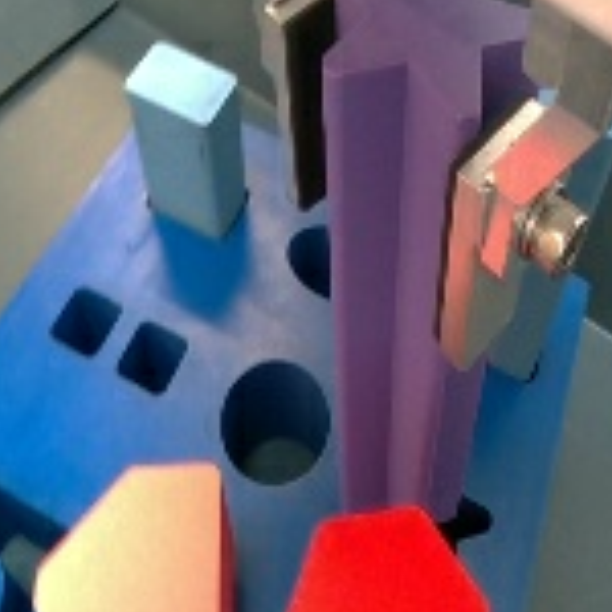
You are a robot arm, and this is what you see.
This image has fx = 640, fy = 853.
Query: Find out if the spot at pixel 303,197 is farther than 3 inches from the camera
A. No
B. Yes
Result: B.
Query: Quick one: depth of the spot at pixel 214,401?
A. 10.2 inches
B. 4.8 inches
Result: A.
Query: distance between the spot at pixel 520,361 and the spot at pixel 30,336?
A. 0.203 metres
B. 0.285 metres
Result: A.
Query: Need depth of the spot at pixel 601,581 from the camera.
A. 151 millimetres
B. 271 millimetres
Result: B.
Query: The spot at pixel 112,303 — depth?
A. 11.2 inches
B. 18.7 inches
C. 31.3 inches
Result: A.
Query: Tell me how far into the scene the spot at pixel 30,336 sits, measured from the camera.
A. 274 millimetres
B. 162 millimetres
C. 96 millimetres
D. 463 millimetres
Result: A.
